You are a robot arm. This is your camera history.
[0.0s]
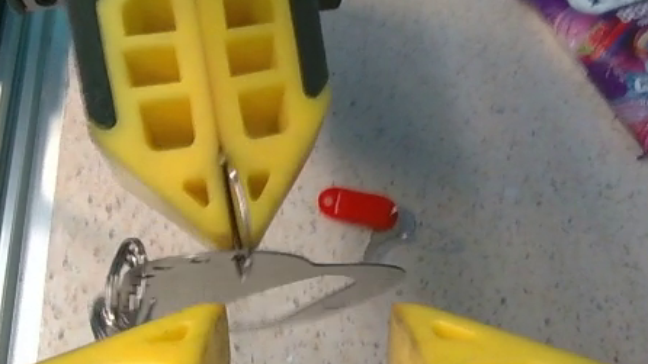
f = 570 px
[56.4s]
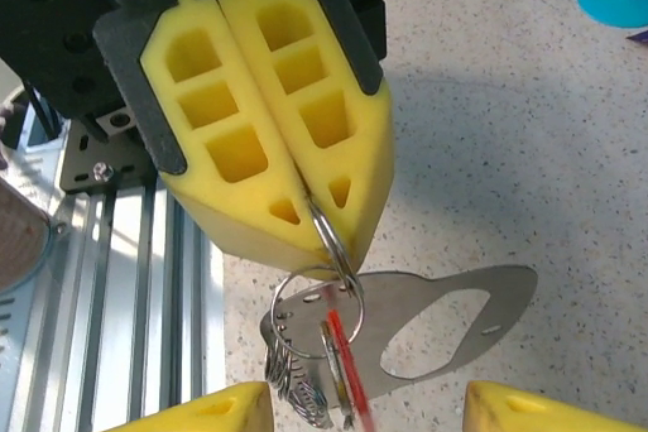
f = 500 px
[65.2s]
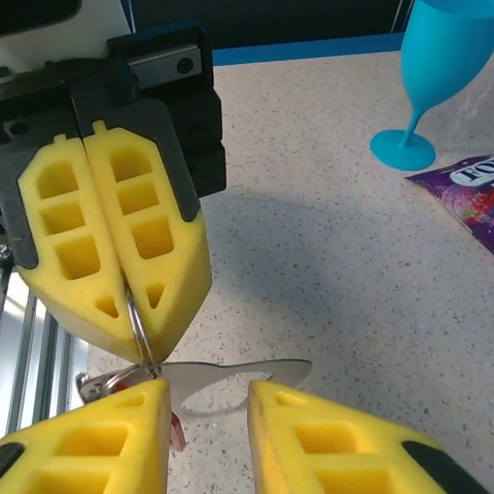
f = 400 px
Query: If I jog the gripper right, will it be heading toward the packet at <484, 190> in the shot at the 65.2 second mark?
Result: Yes
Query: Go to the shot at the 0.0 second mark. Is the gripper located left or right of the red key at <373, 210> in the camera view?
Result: left
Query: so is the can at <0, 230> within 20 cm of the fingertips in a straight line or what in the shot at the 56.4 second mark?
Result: No
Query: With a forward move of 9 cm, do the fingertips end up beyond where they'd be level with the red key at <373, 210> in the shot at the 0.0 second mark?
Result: No
